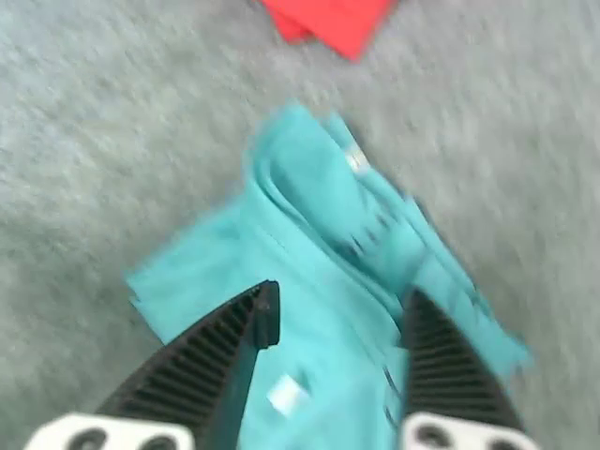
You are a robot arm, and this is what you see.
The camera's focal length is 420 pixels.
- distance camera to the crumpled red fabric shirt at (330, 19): 20.3 centimetres
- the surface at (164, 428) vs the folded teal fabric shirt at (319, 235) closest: the surface at (164, 428)
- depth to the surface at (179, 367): 9.3 centimetres
